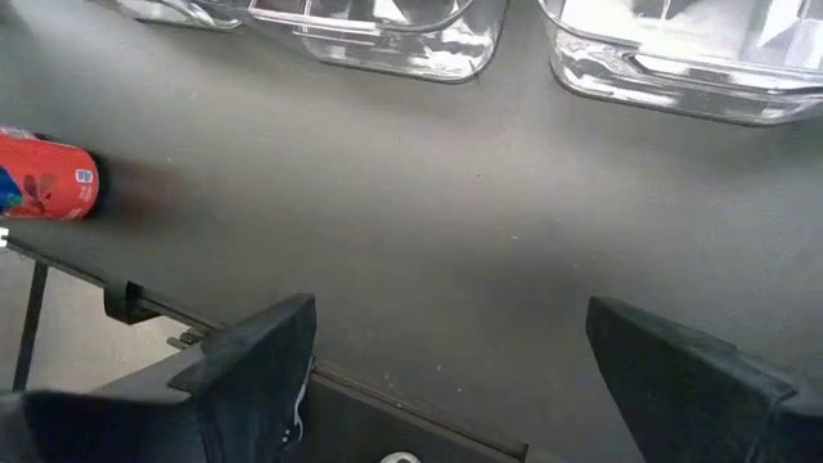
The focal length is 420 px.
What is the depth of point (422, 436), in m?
0.295
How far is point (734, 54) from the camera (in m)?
0.237
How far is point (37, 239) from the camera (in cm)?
39.9
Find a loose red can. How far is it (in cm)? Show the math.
Position in the image: (45, 193)
Edges: (50, 140), (50, 217)
Size in pixels = 217 - 140 = 77 px
Physical size ~ 6.3 cm
Distance from the camera = focal length * physical size / size in pixels = 420 * 6.3 / 77 = 34.4 cm
